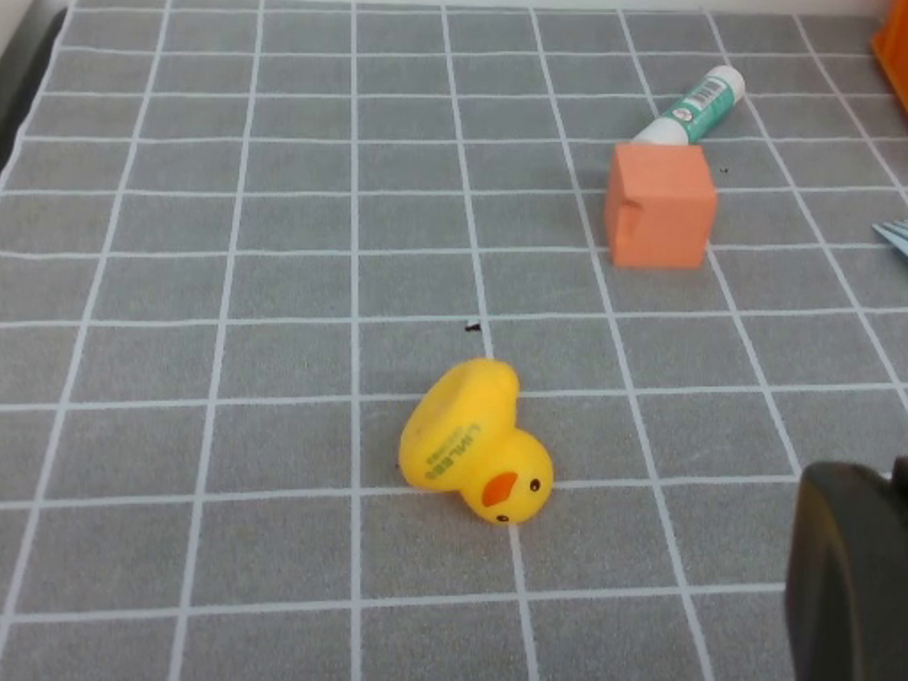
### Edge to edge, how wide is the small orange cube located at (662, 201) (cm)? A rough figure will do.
That'd be about 4 cm.

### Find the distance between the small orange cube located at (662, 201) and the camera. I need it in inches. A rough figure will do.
Approximately 17 in.

